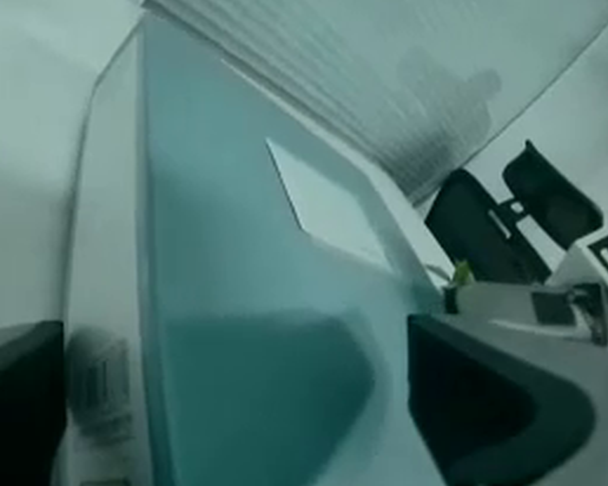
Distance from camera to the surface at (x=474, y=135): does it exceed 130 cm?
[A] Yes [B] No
[B] No
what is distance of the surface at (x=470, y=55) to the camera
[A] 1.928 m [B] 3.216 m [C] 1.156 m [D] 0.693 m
[D] 0.693 m
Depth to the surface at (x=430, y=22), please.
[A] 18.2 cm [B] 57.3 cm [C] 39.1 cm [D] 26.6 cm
[B] 57.3 cm
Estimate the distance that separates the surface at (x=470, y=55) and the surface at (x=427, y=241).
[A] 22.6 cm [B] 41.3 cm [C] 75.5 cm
[B] 41.3 cm
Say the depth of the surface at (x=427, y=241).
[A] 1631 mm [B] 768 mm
[B] 768 mm
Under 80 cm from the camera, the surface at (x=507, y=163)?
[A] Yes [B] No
[B] No
